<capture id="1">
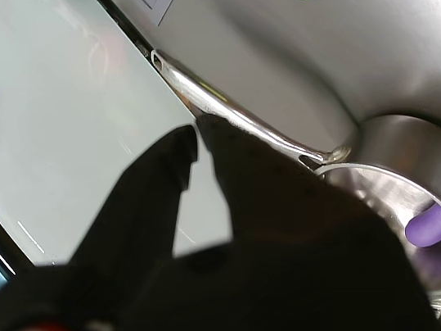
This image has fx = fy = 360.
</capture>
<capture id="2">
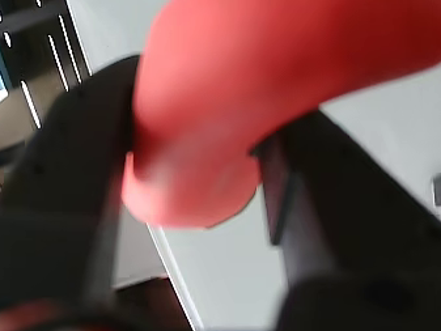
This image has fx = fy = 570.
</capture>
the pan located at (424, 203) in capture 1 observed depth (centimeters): 36.8
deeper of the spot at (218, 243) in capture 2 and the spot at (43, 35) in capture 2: spot at (43, 35) in capture 2
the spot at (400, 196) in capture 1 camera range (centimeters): 38.9
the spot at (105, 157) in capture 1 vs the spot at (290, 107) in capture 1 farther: spot at (105, 157) in capture 1
